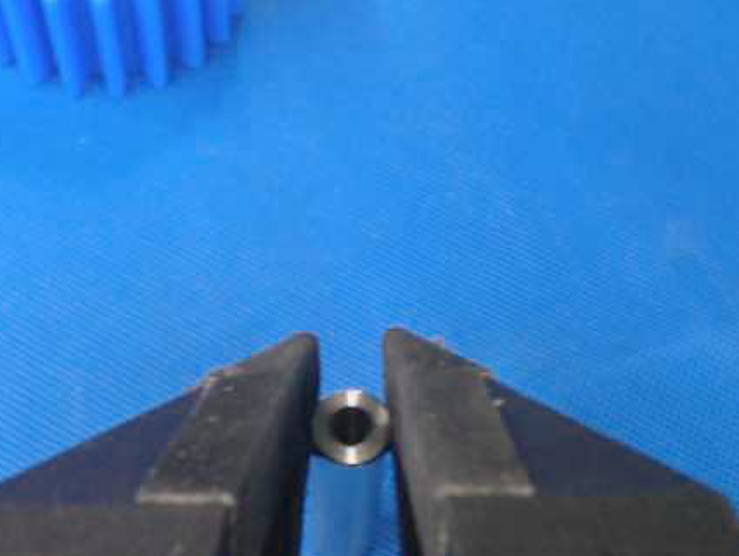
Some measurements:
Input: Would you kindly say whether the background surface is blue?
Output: Yes, it is
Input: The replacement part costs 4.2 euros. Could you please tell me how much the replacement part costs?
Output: 4.2 euros
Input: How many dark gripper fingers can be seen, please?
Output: Two
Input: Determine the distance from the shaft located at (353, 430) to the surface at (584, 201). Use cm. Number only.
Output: 10.7
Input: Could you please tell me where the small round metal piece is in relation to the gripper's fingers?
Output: Between the gripper's fingers
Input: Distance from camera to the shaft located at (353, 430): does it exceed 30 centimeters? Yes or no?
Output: no
